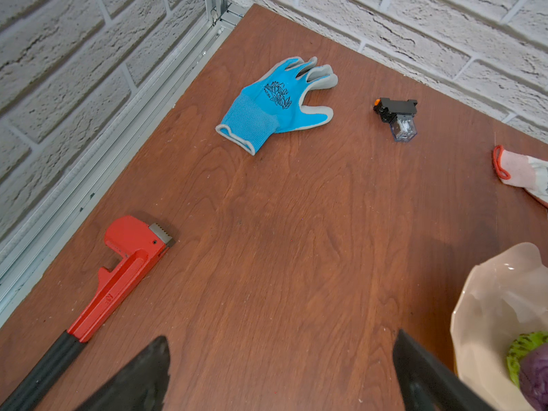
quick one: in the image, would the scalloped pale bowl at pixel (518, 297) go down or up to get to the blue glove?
Up
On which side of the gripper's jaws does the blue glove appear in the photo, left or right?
Left
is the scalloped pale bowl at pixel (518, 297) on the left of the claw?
No
